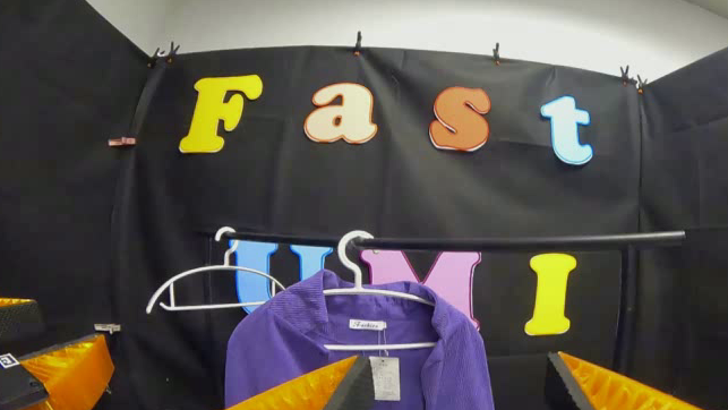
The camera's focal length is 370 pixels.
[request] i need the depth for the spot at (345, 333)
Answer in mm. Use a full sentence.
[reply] In this image, the depth of the spot at (345, 333) is roughly 513 millimetres.
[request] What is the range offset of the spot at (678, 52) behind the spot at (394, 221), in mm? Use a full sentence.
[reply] Along the optical axis, the spot at (678, 52) is offset behind the spot at (394, 221) by 364 millimetres.
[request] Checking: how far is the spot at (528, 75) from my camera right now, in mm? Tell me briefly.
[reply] The spot at (528, 75) is at a depth of 1123 millimetres.
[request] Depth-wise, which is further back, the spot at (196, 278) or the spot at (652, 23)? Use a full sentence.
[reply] Of the pair the spot at (196, 278) and the spot at (652, 23), the one farther out is the spot at (652, 23).
